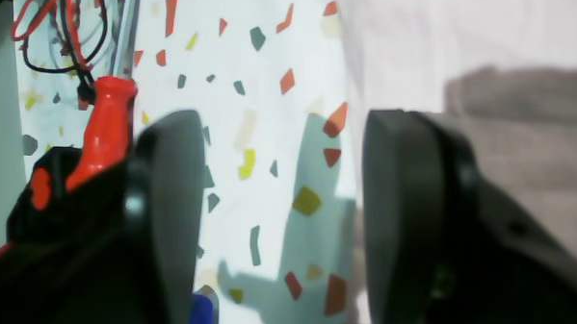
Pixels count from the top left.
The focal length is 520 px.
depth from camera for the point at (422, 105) The point at (422, 105) lies at roughly 15.2 cm from the camera.
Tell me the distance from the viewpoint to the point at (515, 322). In camera coordinates, the point at (515, 322) has a depth of 7.3 cm.
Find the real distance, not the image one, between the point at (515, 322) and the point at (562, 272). Straight-line distance, the point at (515, 322) to the point at (562, 272): 1.1 cm.
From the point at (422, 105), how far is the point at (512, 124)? The point at (422, 105) and the point at (512, 124) sit about 2.7 cm from each other.
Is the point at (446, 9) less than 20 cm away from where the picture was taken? yes
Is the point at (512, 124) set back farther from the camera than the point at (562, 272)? yes
